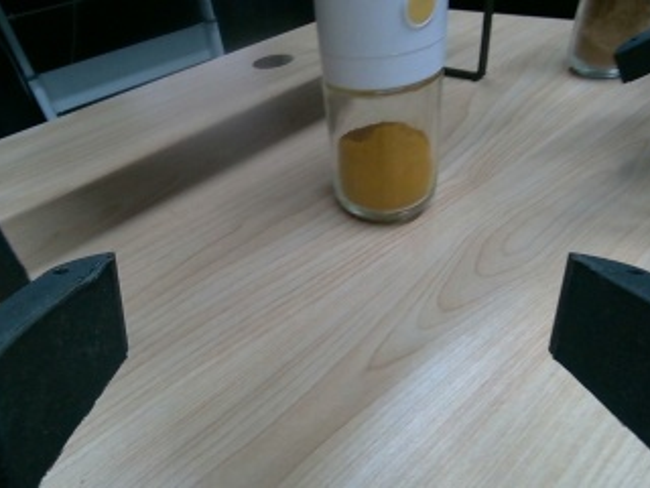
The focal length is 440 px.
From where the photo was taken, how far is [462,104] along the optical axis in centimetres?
38.3

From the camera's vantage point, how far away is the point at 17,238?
29.6 centimetres

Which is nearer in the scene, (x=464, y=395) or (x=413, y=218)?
(x=464, y=395)

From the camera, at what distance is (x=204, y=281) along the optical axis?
0.249m

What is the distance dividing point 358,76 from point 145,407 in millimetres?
180

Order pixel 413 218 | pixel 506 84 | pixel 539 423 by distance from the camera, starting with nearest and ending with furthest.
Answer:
pixel 539 423 → pixel 413 218 → pixel 506 84

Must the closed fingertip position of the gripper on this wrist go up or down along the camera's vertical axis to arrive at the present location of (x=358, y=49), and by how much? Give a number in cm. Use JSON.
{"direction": "up", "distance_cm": 9.3}

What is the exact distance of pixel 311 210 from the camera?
11.38 inches

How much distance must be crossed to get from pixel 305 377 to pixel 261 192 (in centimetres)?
15.1

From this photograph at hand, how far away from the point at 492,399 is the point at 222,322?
0.426 feet

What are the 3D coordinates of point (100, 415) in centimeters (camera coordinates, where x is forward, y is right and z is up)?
(18.9, -10.1, -7.7)

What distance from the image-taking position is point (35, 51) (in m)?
1.442

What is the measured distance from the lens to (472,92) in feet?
1.305

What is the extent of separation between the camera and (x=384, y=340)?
20.9 cm

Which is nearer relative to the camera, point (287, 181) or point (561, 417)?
point (561, 417)

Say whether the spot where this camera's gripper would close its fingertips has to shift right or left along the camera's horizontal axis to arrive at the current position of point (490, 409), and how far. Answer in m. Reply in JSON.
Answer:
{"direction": "right", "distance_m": 0.065}

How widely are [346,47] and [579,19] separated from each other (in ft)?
0.929

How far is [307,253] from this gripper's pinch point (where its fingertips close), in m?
0.145

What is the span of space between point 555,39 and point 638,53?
23.7cm

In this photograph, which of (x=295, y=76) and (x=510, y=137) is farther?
(x=295, y=76)

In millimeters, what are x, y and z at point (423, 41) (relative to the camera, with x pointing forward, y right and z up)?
(202, 44, 91)

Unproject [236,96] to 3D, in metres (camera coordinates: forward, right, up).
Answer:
(0.443, -0.090, 0.150)

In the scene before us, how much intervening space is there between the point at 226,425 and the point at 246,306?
65 millimetres

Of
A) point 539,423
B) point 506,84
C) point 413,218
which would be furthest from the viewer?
point 506,84

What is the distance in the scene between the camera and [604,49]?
0.370 meters

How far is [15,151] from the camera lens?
404 millimetres

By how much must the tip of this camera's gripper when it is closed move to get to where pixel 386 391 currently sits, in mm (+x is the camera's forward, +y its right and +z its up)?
(76, 25, -55)
